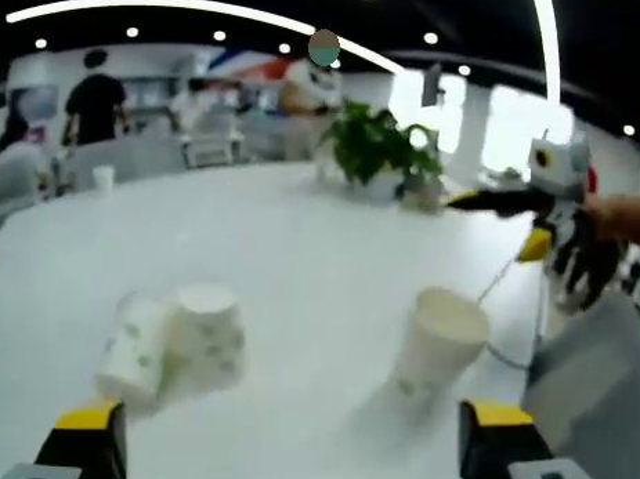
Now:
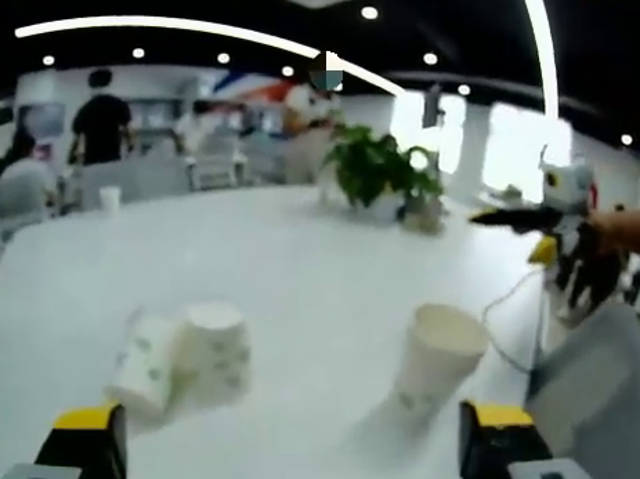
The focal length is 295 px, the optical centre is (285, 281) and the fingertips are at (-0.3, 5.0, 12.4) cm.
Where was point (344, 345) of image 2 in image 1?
[342, 328]
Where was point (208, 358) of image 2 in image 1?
[199, 342]
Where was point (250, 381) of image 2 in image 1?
[245, 366]
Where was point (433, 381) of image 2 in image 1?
[433, 369]
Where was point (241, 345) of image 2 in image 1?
[234, 329]
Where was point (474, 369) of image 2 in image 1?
[476, 358]
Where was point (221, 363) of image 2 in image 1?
[214, 348]
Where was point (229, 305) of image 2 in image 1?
[222, 286]
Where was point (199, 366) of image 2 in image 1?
[191, 351]
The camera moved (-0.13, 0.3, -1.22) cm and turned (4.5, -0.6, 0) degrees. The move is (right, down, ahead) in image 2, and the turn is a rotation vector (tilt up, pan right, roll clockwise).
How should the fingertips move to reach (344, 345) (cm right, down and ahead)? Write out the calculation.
Same point in image 1: (342, 328)
Lens distortion: small
Without the rotation = (342, 328) rotated by (-4.5, 0.6, 0) degrees = (346, 352)
Disparity in y = 352 - 345 = 7 px, too small to triangulate
Depth by eye ≈ 34.8 cm
Right of the camera ≈ 7.3 cm
Down from the camera ≈ 7.8 cm
From the fingertips = (right, down, depth) - fingertips = (7.3, 7.8, 34.8) - (-0.3, 5.0, 12.4) = (7.6, 2.8, 22.4) cm
Between the fingers? no
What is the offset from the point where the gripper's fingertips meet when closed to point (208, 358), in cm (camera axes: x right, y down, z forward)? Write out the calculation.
Same point in image 1: (199, 342)
Lens distortion: small
Without the rotation = (199, 342) rotated by (-4.5, 0.6, 0) degrees = (201, 366)
Disparity in y = 366 - 358 = 8 px, too small to triangulate
Depth by eye ≈ 23.9 cm
Right of the camera ≈ -6.6 cm
Down from the camera ≈ 6.5 cm
From the fingertips = (right, down, depth) - fingertips = (-6.6, 6.5, 23.9) - (-0.3, 5.0, 12.4) = (-6.3, 1.5, 11.5) cm
Between the fingers? no
